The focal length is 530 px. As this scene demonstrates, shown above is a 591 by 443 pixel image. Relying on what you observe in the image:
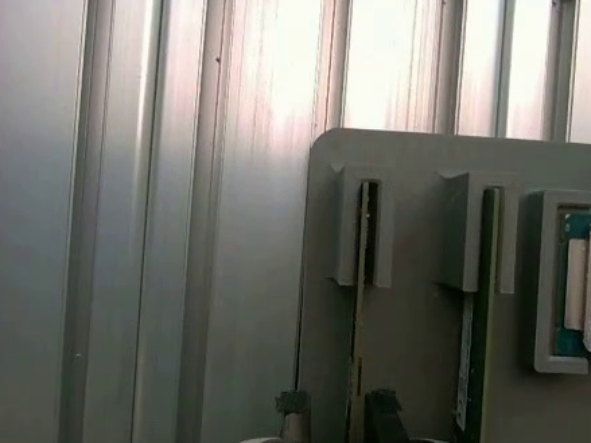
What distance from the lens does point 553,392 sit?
17.4 cm

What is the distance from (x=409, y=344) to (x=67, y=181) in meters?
0.126

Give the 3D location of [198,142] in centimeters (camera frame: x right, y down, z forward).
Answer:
(-3.3, -2.7, 18.3)

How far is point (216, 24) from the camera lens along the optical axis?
0.185 meters

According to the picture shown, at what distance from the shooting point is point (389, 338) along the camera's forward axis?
0.571 feet

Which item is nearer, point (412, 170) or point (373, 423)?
point (373, 423)

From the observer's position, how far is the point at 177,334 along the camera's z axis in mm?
179

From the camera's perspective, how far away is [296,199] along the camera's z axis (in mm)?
180

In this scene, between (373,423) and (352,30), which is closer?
(373,423)

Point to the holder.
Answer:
(411, 333)

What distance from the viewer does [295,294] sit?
7.04 inches

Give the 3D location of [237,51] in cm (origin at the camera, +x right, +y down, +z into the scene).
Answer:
(-2.0, -5.8, 18.1)

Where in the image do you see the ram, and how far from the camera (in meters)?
[357, 304], 0.153 meters

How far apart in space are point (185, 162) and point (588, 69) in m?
0.144

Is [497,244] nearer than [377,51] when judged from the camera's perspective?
Yes

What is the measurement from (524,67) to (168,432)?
17.5cm

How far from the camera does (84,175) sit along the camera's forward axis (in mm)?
181

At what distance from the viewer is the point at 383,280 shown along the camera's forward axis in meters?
0.152

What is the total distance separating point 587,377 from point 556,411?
15mm
